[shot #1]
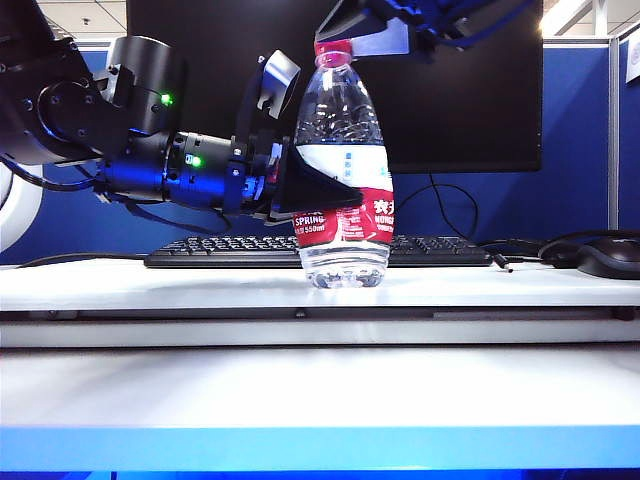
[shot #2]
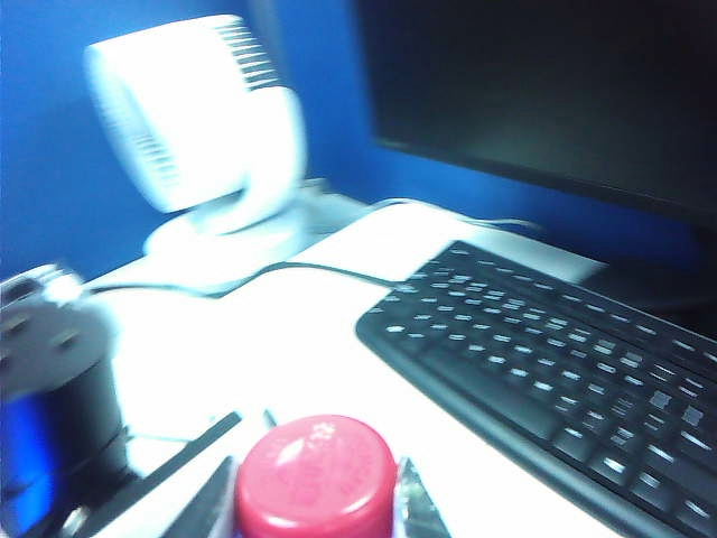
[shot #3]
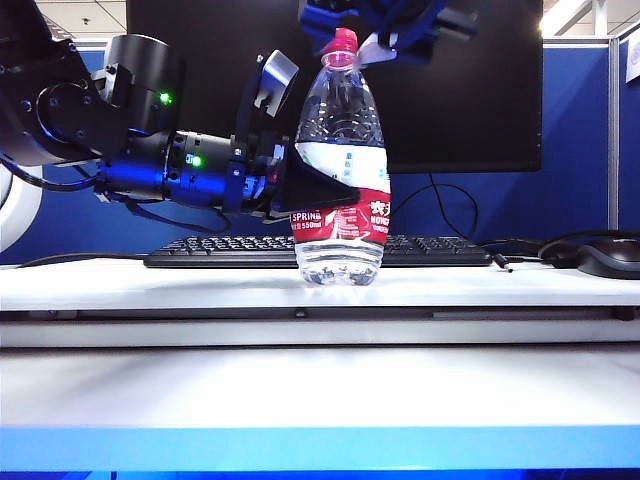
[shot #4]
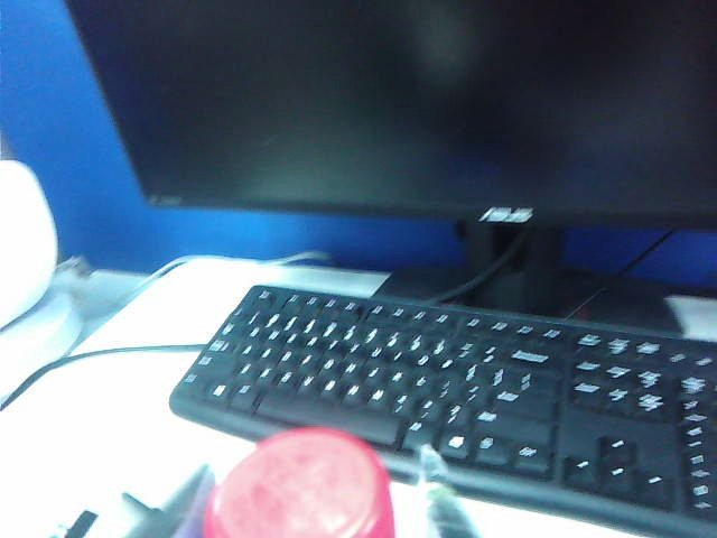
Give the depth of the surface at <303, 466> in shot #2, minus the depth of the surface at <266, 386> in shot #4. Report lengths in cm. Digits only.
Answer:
-30.2
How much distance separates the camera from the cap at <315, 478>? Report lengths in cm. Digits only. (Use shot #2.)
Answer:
8.9
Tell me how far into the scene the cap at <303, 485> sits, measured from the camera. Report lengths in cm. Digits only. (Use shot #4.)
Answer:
8.2
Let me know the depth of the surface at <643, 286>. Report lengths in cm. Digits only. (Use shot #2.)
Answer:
44.3
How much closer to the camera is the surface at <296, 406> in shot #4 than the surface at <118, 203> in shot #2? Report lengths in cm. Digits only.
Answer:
32.8
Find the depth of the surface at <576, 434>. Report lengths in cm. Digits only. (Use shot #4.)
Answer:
32.2
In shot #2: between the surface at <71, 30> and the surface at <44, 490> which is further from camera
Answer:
surface at <71, 30>
